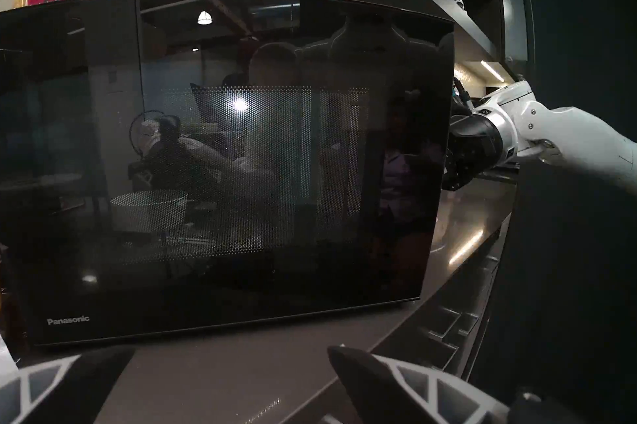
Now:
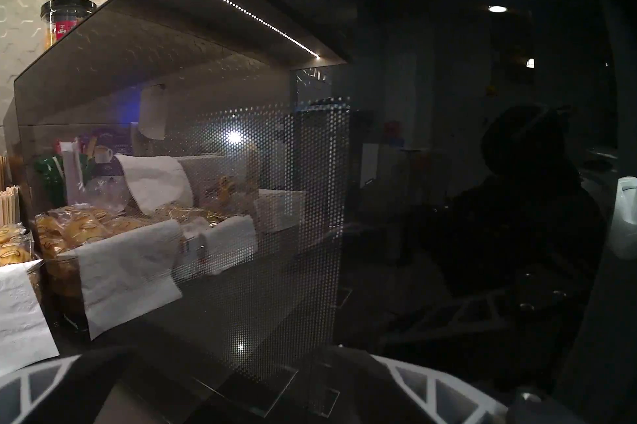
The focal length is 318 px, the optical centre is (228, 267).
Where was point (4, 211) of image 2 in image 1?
out of view
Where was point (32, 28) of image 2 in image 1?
out of view
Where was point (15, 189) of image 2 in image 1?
out of view
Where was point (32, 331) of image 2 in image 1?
out of view
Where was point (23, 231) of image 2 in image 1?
out of view
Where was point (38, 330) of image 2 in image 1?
out of view
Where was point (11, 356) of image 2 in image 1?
out of view
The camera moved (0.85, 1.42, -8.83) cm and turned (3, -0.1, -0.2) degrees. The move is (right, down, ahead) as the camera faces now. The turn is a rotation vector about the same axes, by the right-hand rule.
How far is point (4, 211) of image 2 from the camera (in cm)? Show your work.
Same point in image 1: out of view, so can't triangulate
Depth ≈ 47.1 cm
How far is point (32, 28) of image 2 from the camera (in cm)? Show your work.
Same point in image 1: out of view, so can't triangulate
Depth ≈ 54.8 cm
